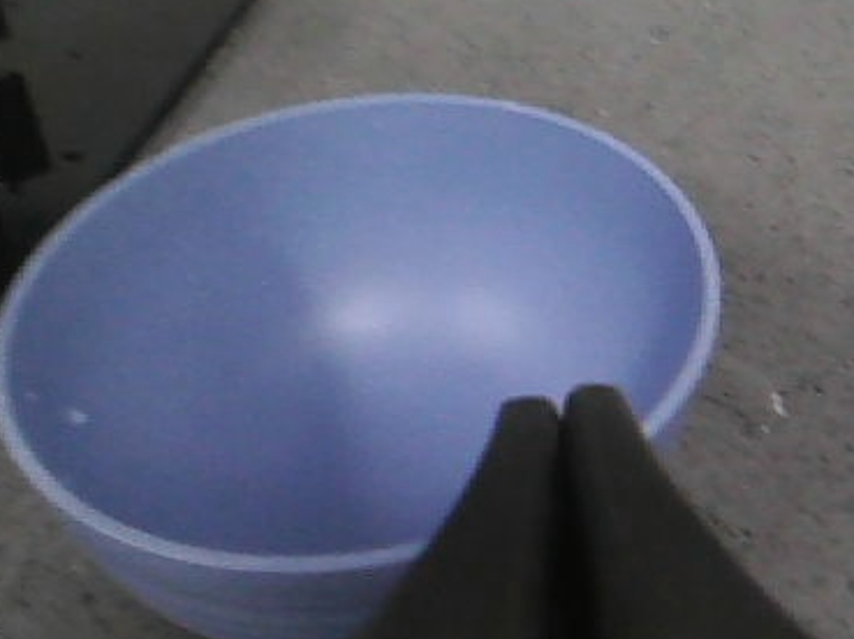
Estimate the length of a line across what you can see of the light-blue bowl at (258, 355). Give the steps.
Physical size ≈ 14.7 cm
Edges: (63, 516), (638, 155)
Apparent size = √((638 - 63)² + (516 - 155)²) = 679 px
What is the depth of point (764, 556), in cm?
26.8
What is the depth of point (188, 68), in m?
0.453
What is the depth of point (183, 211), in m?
0.282
